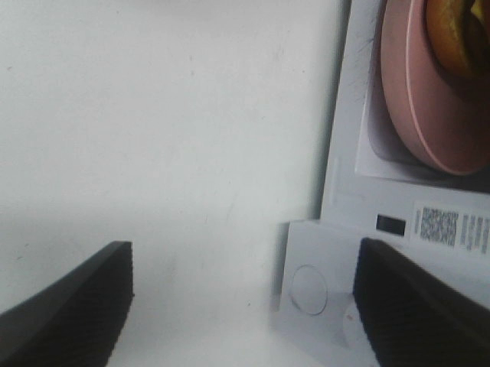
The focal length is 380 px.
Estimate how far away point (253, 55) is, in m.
0.287
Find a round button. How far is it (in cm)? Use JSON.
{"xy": [308, 288], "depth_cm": 28.6}
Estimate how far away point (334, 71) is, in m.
0.341
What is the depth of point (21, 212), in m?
0.207
